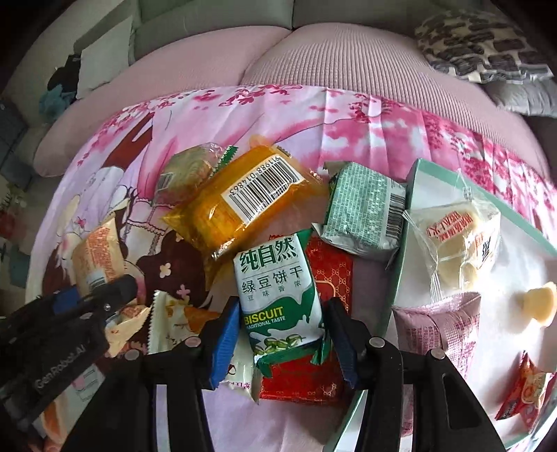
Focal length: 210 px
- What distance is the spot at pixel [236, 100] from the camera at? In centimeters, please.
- 22.1 centimeters
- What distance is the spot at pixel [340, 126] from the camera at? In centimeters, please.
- 18.9 centimeters
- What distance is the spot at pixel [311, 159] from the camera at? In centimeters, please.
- 17.6 centimeters
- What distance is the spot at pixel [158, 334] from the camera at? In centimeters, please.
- 12.7 centimeters
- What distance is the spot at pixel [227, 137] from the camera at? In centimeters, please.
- 19.7 centimeters
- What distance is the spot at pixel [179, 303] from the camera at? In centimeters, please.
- 13.8 centimeters
